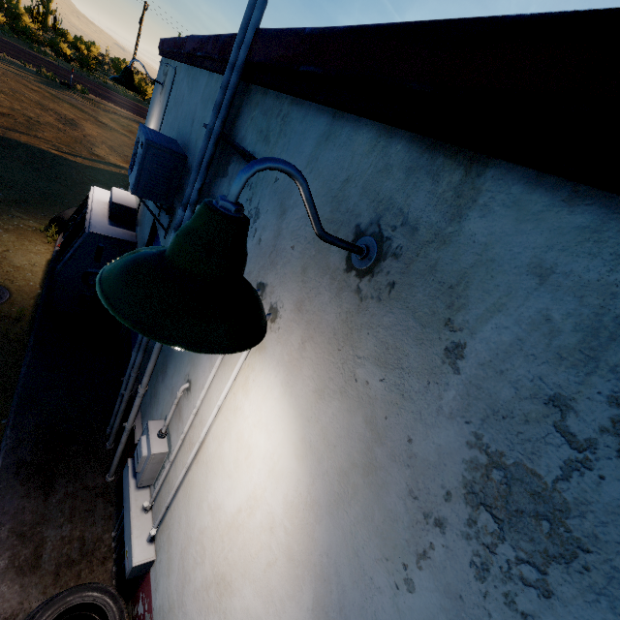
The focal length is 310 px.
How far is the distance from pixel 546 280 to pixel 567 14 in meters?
0.54

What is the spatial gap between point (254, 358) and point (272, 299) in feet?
1.04

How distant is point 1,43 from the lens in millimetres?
22000

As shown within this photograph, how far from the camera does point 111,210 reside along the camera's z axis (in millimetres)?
4922

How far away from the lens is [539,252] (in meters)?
0.68

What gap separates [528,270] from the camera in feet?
2.26

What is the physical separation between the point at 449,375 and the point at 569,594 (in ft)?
1.42

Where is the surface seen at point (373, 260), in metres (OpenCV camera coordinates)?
(0.21, -0.17, 1.04)

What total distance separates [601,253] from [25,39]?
43.6 m

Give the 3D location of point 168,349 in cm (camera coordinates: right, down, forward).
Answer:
(-125, 35, 274)

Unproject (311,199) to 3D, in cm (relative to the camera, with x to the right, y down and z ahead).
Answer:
(0, -30, 85)

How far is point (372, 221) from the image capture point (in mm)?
1075

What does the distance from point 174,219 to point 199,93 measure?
4.39 ft

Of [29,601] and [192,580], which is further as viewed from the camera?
[29,601]

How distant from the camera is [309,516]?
110cm

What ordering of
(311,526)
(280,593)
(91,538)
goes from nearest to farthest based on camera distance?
1. (311,526)
2. (280,593)
3. (91,538)

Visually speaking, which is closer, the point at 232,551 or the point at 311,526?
the point at 311,526

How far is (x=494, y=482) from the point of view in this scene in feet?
2.23

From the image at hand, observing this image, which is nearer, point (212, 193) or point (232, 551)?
point (232, 551)

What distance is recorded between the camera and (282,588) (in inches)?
45.4

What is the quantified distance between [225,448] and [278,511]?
1.76ft

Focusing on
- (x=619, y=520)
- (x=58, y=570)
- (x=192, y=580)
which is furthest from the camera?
(x=58, y=570)

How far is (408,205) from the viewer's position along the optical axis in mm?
968
